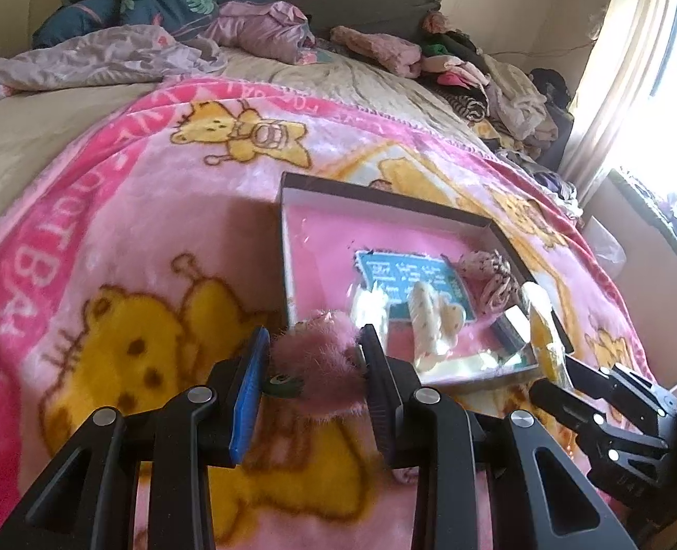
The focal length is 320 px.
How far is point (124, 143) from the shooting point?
0.321m

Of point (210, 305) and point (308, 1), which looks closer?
point (210, 305)

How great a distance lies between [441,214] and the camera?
39.6cm

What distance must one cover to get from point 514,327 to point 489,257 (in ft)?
0.309

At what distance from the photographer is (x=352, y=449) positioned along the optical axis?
18.9cm

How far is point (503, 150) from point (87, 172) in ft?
5.860

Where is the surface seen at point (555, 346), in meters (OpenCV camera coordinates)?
(0.138, 0.046, 0.167)

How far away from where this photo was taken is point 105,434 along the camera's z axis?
52 mm

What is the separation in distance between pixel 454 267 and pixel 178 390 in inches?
12.30

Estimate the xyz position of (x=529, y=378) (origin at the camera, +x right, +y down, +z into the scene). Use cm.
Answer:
(19.1, 10.4, 26.8)

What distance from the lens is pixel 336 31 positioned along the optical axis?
56.13 inches

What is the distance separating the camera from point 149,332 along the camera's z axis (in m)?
0.190

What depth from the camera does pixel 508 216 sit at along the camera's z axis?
0.555 m

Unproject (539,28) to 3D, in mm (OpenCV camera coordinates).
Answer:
(1629, -1844, 1562)

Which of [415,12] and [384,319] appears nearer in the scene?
[384,319]

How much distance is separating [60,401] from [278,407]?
140 mm

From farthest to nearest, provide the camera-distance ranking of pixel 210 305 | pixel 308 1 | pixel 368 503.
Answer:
pixel 308 1 > pixel 210 305 > pixel 368 503

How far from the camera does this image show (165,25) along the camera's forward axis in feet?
2.299

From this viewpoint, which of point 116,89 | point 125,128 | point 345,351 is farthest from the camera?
point 116,89

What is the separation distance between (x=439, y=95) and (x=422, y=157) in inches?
46.01

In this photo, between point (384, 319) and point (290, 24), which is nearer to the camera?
point (384, 319)

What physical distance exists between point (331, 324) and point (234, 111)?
1.615 ft

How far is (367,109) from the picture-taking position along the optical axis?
707 millimetres
